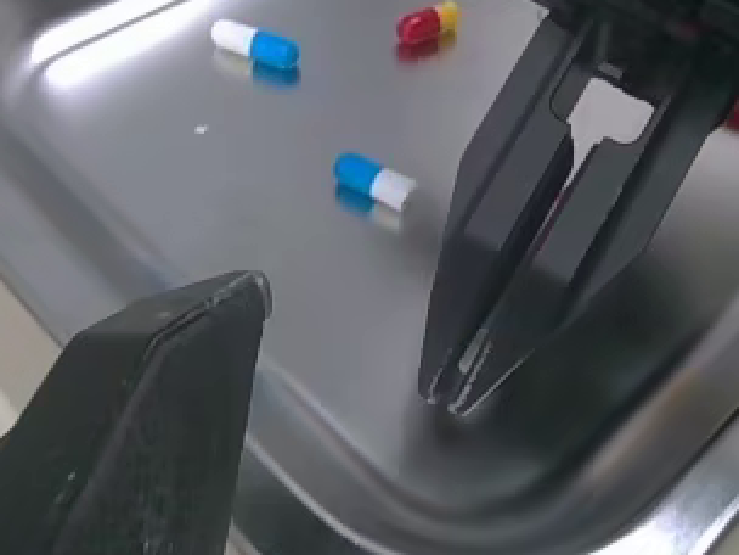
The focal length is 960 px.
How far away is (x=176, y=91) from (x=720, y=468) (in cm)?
15.0

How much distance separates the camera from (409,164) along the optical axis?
216 mm

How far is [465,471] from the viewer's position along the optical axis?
169mm

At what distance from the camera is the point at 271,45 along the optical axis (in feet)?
0.761

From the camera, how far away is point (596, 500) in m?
0.162

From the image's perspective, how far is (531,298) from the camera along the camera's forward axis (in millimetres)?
151

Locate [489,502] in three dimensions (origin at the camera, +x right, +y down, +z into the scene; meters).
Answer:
(0.021, 0.038, 0.165)

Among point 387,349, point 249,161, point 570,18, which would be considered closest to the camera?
point 570,18

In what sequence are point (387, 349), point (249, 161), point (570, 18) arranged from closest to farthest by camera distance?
point (570, 18) < point (387, 349) < point (249, 161)

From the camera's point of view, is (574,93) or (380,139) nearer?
(574,93)

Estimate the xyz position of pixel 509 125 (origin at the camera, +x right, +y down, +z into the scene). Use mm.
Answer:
(23, -25, 158)

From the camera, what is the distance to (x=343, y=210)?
0.679 ft

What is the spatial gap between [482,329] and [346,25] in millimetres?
118

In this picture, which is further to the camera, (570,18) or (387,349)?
(387,349)

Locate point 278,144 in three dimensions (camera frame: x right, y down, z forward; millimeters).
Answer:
(-20, -30, 220)

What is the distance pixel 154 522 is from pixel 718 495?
9.5 centimetres

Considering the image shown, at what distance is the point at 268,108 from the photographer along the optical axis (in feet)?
0.743

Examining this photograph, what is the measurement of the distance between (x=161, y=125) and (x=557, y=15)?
0.105m

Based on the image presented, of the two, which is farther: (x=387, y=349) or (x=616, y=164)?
(x=387, y=349)

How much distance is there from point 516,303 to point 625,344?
0.140 feet

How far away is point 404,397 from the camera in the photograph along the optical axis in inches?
7.01

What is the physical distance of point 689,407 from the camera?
173 millimetres
